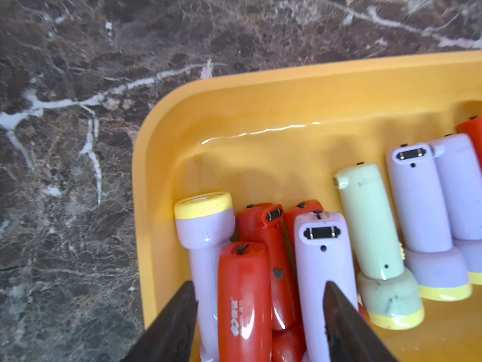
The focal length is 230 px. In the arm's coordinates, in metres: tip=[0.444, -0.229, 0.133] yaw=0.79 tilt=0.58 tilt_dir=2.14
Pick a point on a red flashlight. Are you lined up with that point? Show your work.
Red flashlight: at (258, 219)
Going straight down, the gripper lands at: (247, 253)
Gap right in the picture ~ 0.011 m
Gap up in the picture ~ 0.016 m
Picture right, in the arm's axes = (cos(yaw), sin(yaw)) = (cos(0.79), sin(0.79)) = (0.704, 0.710)
Picture up, in the arm's axes = (-sin(yaw), cos(yaw)) = (-0.710, 0.704)
Move = gap right * picture right + gap up * picture up = 0.011 * (0.704, 0.710) + 0.016 * (-0.710, 0.704) = (-0.004, 0.019) m
New position = tip + move = (0.444, -0.229) + (-0.004, 0.019) = (0.440, -0.210) m
Length of the move = sqrt((-0.004)**2 + 0.019**2) = 0.019 m
Lined up (within 0.02 m)? 0.019 < 0.02, so yes
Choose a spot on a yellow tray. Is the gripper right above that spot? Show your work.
Yellow tray: at (256, 135)
Going straight down, the gripper lands at: (247, 253)
Gap right in the picture ~ 0.012 m
Gap up in the picture ~ 0.084 m
Picture right, in the arm's axes = (cos(yaw), sin(yaw)) = (cos(0.79), sin(0.79)) = (0.704, 0.710)
Picture up, in the arm's axes = (-sin(yaw), cos(yaw)) = (-0.710, 0.704)
Move = gap right * picture right + gap up * picture up = 0.012 * (0.704, 0.710) + 0.084 * (-0.710, 0.704) = (-0.051, 0.068) m
New position = tip + move = (0.444, -0.229) + (-0.051, 0.068) = (0.393, -0.161) m
Length of the move = sqrt((-0.051)**2 + 0.068**2) = 0.085 m
Lined up (within 0.02 m)? 0.085 >= 0.02, so no
